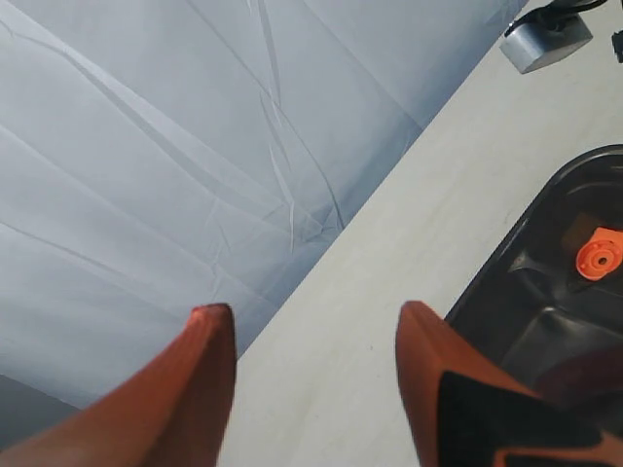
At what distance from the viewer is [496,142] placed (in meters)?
0.607

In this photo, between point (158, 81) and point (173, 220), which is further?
point (173, 220)

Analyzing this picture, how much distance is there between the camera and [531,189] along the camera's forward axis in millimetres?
509

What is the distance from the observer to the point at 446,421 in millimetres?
84

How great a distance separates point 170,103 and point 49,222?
0.717 ft

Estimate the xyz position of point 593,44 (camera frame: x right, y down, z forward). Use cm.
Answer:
(34.7, -20.6, 59.5)

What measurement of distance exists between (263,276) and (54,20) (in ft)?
1.463

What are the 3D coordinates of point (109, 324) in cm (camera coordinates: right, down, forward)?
(-29.0, 16.3, 69.6)

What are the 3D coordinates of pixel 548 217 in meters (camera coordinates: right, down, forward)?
(0.192, 0.005, 0.390)

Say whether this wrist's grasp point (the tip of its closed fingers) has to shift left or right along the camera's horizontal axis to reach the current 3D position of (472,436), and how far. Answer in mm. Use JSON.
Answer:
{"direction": "right", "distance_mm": 22}

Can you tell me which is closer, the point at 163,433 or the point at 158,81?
the point at 163,433

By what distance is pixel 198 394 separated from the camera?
8.8 cm

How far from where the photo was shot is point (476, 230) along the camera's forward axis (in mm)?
529

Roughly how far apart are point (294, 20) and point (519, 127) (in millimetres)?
336

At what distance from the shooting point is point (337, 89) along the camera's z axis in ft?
2.412

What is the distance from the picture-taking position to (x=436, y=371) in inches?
3.50

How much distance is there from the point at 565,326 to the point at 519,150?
24.9 cm

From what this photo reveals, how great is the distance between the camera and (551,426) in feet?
0.221

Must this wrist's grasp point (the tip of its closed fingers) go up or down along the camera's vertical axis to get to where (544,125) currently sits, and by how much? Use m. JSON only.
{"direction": "up", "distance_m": 0.133}

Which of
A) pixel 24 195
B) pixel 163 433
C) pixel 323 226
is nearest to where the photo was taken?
pixel 163 433

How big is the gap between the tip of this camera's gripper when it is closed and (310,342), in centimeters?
51.3

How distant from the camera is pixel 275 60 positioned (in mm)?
684

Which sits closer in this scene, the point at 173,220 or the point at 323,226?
the point at 173,220

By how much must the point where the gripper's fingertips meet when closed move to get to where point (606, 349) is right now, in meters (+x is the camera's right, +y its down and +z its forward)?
(0.210, 0.067, 0.226)

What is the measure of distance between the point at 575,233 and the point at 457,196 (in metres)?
0.215

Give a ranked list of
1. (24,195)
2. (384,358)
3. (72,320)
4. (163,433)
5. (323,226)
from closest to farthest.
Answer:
1. (163,433)
2. (384,358)
3. (24,195)
4. (72,320)
5. (323,226)
